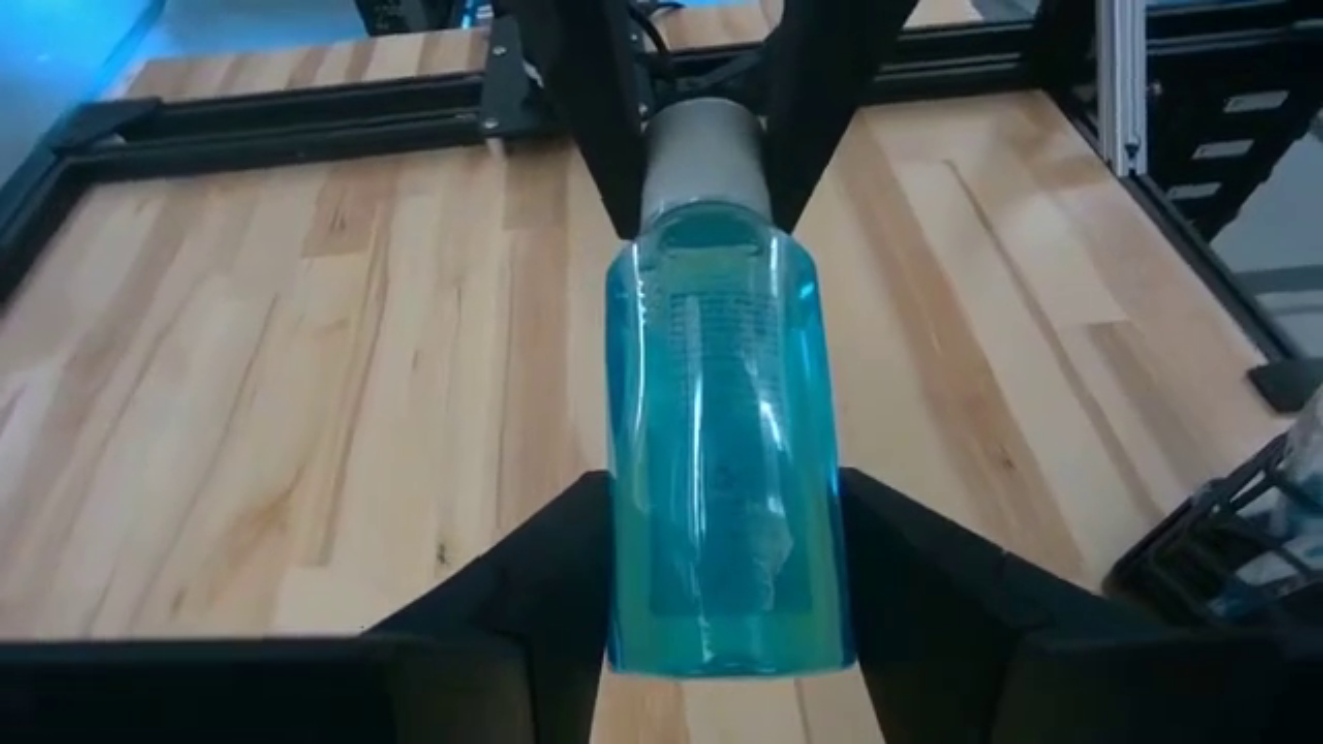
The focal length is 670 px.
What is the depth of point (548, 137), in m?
0.50
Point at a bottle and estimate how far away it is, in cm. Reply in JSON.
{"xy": [728, 602], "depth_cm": 8.6}
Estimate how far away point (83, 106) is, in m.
0.52
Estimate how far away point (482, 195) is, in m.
0.46
